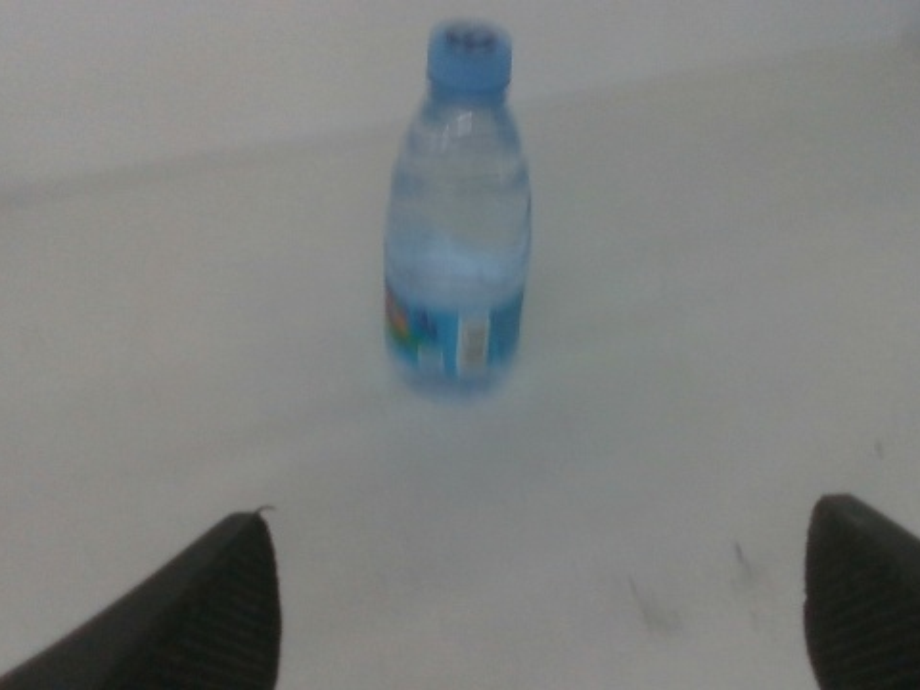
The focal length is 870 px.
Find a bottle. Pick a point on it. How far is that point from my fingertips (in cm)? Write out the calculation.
Where the fingertips would meet: at (542, 571), depth ≈ 11.9 cm
Bottle: at (460, 183), depth ≈ 33.3 cm
Forward = object depth - fingertip depth = 33.3 - 11.9 = 21.4 cm
Right of the fingertips ≈ -2.4 cm
Down from the fingertips ≈ -9.3 cm
Straight-line distance = √(forward² + right² + down²) = √(21.4² + (-2.4)² + (-9.3)²) = 23.5 cm
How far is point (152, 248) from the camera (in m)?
0.490
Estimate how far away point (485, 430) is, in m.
0.414
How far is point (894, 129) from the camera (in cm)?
70.2
